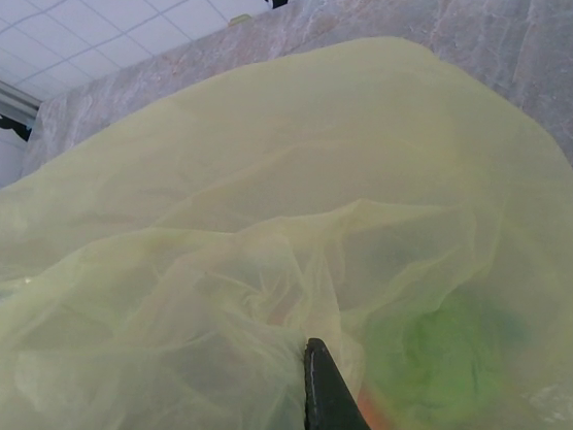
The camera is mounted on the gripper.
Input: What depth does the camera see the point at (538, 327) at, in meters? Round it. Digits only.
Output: 0.22
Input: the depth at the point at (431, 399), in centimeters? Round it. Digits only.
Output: 22
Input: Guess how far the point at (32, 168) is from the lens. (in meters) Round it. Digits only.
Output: 0.66
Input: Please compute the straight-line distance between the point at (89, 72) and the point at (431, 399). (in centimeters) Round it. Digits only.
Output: 67
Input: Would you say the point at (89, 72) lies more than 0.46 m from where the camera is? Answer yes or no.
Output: Yes.
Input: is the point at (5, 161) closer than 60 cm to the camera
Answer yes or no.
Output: No.
